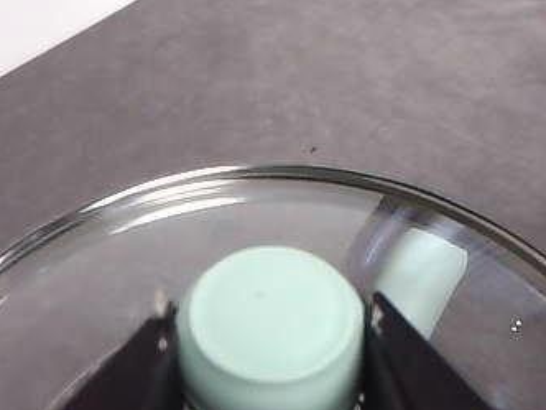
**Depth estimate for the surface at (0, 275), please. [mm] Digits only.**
167

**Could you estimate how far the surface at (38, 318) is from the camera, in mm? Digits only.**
168

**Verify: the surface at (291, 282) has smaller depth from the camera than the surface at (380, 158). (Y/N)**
Y

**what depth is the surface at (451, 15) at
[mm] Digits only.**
697

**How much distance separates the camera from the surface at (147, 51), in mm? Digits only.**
670

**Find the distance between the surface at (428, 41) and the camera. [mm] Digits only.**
664

